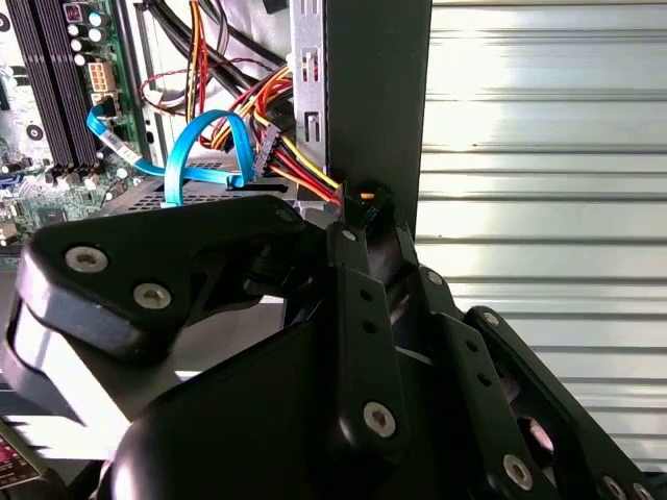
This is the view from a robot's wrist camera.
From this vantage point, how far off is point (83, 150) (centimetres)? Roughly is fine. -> Around 31 centimetres.
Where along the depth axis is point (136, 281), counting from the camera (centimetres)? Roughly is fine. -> It's roughly 7 centimetres from the lens.
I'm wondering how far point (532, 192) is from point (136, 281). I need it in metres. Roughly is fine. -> Roughly 0.34 metres in a straight line.
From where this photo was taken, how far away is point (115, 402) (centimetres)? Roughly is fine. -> Approximately 6 centimetres.
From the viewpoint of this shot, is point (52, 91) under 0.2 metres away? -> nope
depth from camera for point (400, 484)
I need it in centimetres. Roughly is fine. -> About 6 centimetres.
